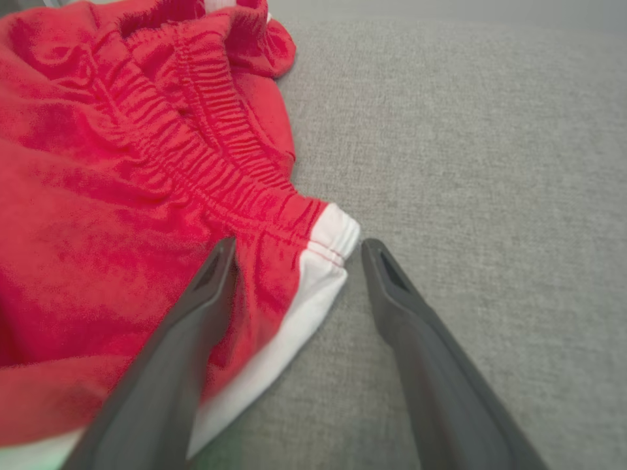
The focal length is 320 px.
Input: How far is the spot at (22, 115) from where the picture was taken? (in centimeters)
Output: 10.3
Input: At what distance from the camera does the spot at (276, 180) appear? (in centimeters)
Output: 12.2
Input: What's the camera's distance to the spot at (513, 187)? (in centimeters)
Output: 11.8
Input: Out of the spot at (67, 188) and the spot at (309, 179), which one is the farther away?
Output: spot at (309, 179)
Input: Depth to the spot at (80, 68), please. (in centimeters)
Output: 12.6
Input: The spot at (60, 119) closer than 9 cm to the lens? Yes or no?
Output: no
